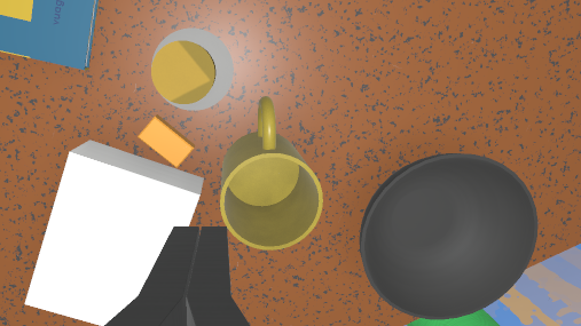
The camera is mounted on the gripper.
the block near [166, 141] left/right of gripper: left
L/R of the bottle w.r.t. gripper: left
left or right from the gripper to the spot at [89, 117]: left
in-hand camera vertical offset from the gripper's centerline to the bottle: 0.05 m up
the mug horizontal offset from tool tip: 0.04 m to the right
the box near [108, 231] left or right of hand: left
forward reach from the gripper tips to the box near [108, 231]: 0.17 m
